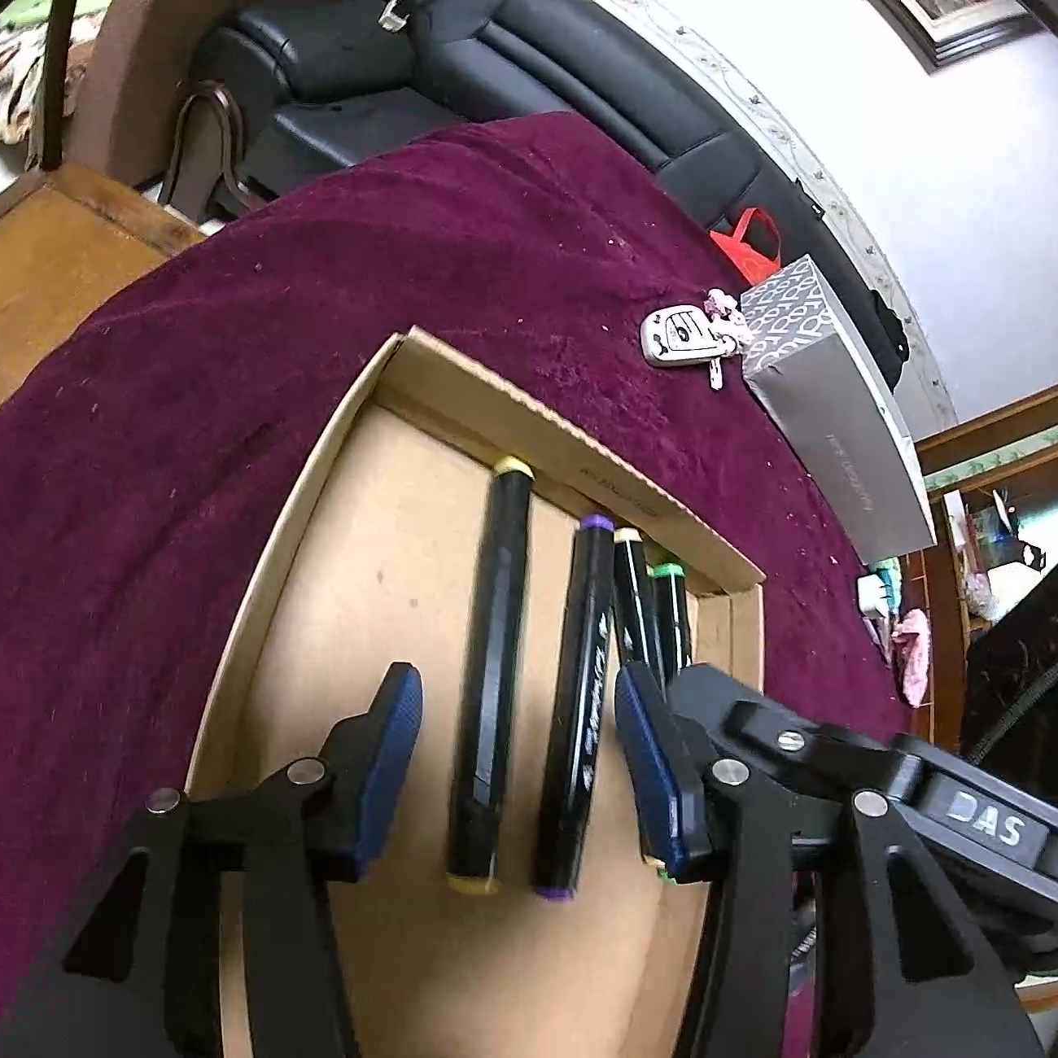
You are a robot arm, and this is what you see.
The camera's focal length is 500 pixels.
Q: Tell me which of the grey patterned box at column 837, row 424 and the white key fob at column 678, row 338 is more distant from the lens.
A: The grey patterned box is further.
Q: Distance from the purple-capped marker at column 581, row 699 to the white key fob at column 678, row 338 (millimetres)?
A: I get 238 mm.
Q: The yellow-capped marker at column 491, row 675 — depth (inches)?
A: Depth: 5.8 in.
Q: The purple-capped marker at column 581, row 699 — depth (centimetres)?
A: 16.4 cm from the camera.
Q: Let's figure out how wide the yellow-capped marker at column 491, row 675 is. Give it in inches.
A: Probably around 0.6 in.
